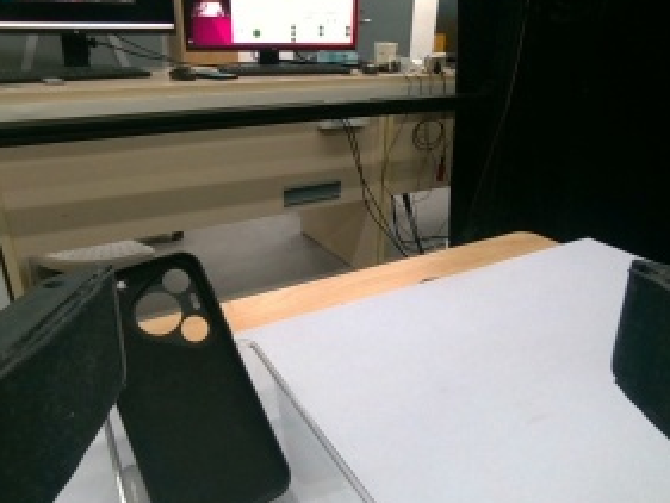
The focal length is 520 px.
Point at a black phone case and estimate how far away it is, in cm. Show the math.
Location: (208, 454)
Endpoints: (122, 421), (245, 368)
Apparent span = sqrt((245 - 122)^2 + (421 - 368)^2) = 134 px
True span ≈ 7.7 cm
Distance from the camera = focal length * true span / apparent span = 520 * 7.7 / 134 = 29.9 cm
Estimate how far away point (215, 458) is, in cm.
30.4
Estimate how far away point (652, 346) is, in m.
0.082
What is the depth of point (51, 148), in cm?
130.0
